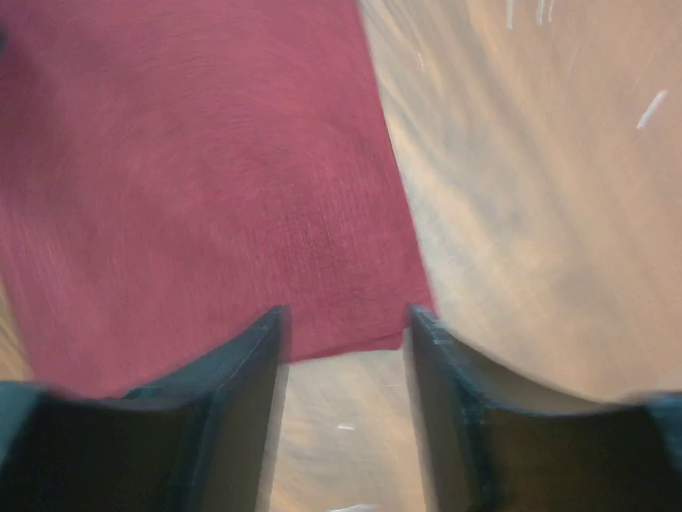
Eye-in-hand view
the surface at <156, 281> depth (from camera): 10.5 in
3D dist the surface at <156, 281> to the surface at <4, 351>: 4.5 in
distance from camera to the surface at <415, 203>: 10.2 in
